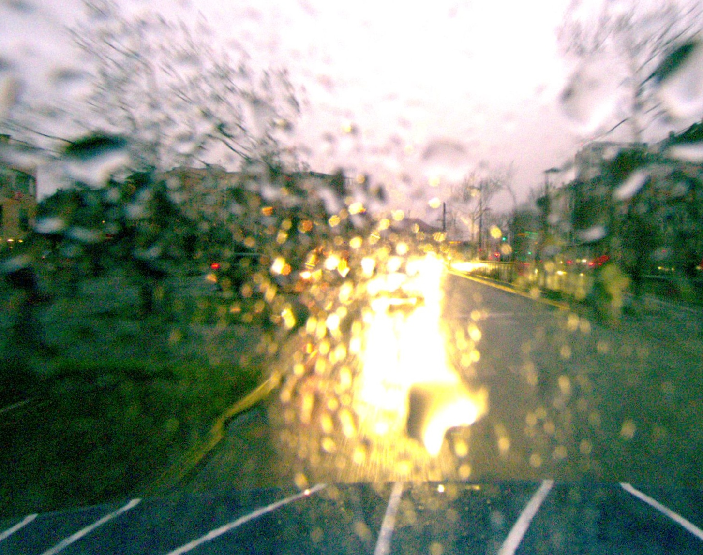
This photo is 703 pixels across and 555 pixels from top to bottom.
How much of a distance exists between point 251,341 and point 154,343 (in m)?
1.76

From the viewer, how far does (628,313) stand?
10.4 meters

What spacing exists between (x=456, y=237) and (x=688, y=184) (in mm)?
42554

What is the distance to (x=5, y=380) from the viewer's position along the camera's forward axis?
6136 millimetres

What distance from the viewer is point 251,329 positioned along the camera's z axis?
402 inches

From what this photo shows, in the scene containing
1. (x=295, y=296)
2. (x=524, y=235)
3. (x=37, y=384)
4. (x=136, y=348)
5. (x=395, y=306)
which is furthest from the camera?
(x=524, y=235)

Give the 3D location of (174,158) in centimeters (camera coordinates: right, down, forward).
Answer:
(-483, -332, 1280)

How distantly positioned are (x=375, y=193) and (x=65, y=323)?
129 feet

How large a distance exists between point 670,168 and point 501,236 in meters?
25.8

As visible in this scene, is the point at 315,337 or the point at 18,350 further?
the point at 315,337

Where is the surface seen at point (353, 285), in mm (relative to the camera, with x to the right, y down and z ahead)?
(246, 398, 23516)

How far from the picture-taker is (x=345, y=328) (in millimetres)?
10637

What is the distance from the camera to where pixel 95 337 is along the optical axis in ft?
30.4

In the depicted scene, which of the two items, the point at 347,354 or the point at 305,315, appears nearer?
the point at 347,354

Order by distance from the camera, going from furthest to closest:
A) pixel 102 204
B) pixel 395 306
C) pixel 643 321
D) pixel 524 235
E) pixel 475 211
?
1. pixel 524 235
2. pixel 475 211
3. pixel 102 204
4. pixel 395 306
5. pixel 643 321

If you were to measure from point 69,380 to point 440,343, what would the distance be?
224 inches

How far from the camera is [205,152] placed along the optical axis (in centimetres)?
1081

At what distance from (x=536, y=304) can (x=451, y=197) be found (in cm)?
2324

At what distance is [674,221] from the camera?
56142 mm

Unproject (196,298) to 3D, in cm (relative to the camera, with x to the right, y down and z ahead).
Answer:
(-530, 69, 1624)

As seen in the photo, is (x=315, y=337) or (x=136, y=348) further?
(x=315, y=337)

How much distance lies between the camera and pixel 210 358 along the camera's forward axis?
7675 millimetres

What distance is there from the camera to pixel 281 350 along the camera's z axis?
8308 mm
